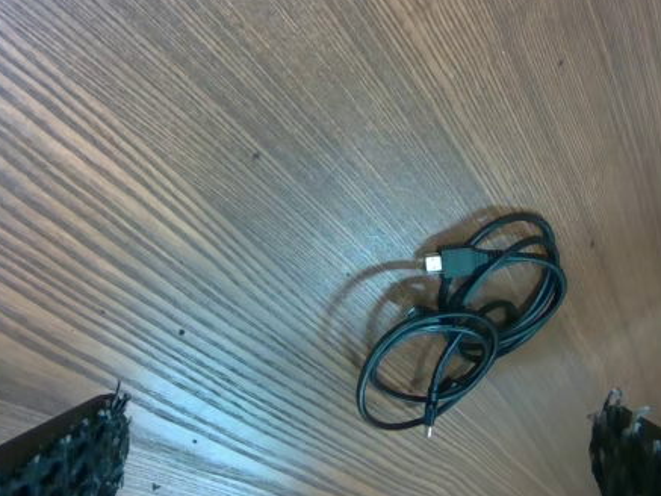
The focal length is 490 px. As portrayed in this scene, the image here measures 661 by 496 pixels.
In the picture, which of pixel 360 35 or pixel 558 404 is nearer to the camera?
pixel 360 35

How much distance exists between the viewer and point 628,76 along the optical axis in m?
0.30

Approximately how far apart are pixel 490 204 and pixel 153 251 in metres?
0.20

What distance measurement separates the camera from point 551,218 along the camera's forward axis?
342 millimetres

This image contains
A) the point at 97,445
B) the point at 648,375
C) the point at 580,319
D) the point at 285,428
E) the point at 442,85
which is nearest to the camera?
the point at 97,445

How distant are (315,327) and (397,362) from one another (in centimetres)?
8.1

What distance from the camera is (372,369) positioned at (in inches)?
13.43

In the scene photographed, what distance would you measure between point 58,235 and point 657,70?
365 millimetres

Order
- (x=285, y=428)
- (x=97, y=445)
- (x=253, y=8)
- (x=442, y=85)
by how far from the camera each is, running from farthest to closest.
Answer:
(x=285, y=428), (x=442, y=85), (x=253, y=8), (x=97, y=445)

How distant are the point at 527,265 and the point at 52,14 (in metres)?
0.32

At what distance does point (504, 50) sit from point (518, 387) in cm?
30.5

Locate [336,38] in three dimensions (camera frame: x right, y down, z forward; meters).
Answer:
(0.003, -0.098, 0.230)

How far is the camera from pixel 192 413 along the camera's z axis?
0.32m

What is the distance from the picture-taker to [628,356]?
1.596 ft

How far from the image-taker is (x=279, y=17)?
217 mm

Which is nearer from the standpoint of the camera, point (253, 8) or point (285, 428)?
point (253, 8)

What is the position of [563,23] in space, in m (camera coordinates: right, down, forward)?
(0.131, -0.126, 0.266)

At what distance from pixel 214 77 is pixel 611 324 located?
0.41 meters

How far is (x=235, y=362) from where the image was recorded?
0.30 m

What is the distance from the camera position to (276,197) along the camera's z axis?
260mm

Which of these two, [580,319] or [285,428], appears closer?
[285,428]

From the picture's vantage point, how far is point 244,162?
0.24m

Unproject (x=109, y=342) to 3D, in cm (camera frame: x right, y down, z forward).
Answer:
(-11.7, 5.0, 26.9)
